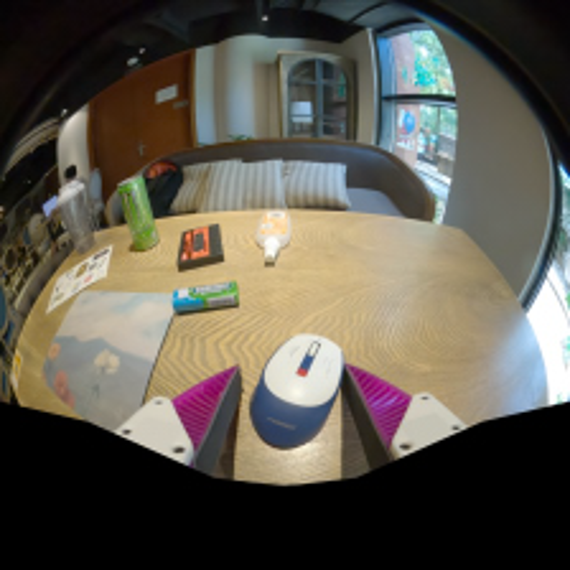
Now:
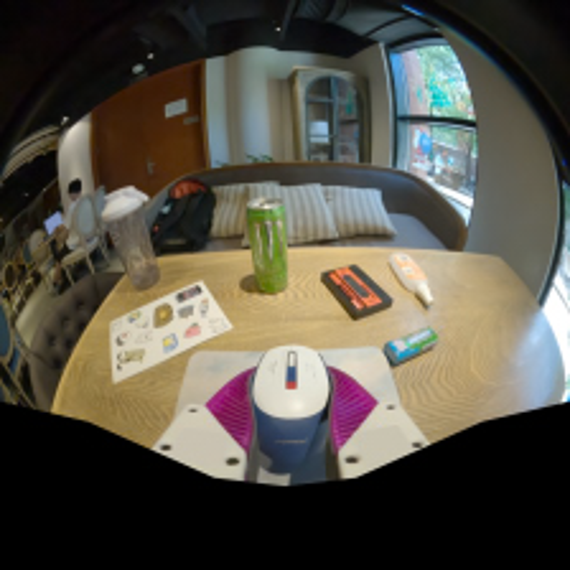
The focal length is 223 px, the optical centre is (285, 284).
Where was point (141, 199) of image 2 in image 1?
[78, 188]
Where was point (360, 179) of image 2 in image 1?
[323, 154]
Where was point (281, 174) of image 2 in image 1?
[244, 151]
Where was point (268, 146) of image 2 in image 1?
[252, 126]
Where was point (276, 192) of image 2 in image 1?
[234, 168]
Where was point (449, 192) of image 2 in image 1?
[430, 168]
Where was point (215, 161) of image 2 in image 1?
[200, 142]
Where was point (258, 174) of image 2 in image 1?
[223, 152]
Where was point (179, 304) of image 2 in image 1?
[92, 262]
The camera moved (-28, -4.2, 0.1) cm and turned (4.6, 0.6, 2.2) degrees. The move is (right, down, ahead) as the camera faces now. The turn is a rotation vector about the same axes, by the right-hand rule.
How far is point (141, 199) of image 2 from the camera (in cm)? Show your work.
In image 1: (78, 188)
Lens distortion: too large to triangulate
Estimated depth ≈ 33.6 cm
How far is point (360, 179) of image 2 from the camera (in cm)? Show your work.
In image 1: (323, 154)
Lens distortion: too large to triangulate
Estimated depth ≈ 124.3 cm
